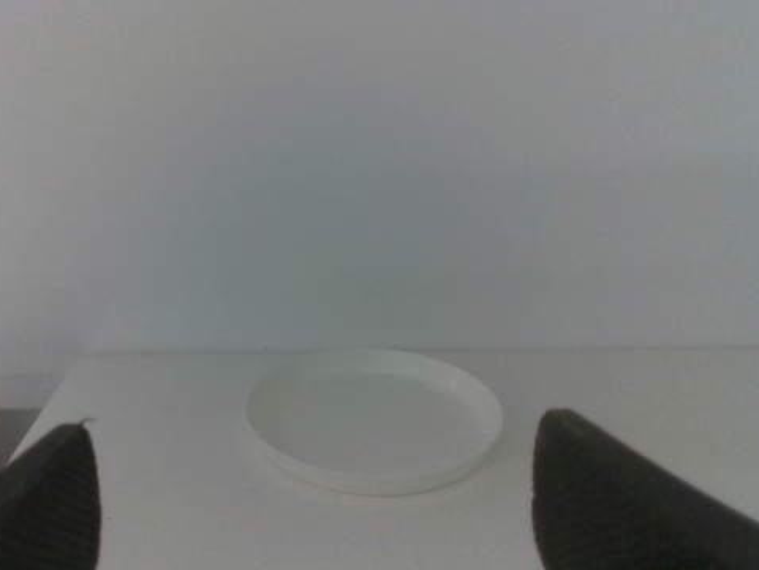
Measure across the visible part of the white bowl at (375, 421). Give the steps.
Physical size: about 18.0 cm
Edges: (249, 422), (502, 422)
Size in pixels = 502 - 249 = 253 px
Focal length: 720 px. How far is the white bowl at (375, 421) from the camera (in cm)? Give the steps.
Distance from the camera = focal length * physical size / size in pixels = 720 * 18.0 / 253 = 51.2 cm
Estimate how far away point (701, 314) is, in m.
0.645
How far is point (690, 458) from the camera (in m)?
0.487
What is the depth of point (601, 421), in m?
0.534
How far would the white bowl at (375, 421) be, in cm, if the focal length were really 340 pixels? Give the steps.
Distance from the camera = focal length * physical size / size in pixels = 340 * 18.0 / 253 = 24.2 cm
